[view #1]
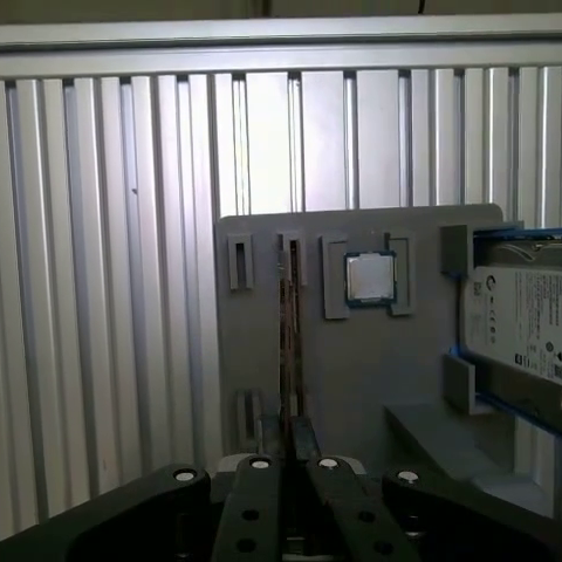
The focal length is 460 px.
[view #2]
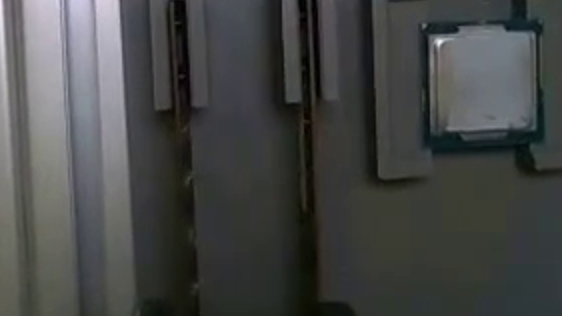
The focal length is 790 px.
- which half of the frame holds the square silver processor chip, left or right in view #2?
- Right
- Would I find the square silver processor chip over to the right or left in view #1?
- Right
